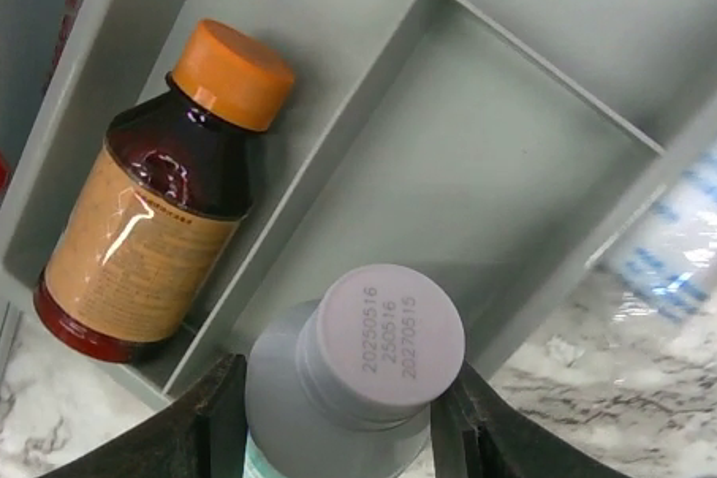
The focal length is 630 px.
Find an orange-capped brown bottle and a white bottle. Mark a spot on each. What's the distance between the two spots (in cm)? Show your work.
Orange-capped brown bottle: at (163, 203), depth ≈ 16.0 cm
White bottle: at (349, 369), depth ≈ 11.0 cm
Gap across the image ≈ 6.1 cm
Depth gap = 16.0 − 11.0 = 5.0 cm
Total distance = √(gap across the image² + depth gap²) = √(6.1² + 5.0²) = 7.9 cm
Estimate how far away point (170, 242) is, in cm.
16.7
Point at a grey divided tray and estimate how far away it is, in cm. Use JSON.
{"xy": [515, 68], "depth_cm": 16.8}
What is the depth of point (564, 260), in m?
0.157
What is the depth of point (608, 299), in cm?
18.6
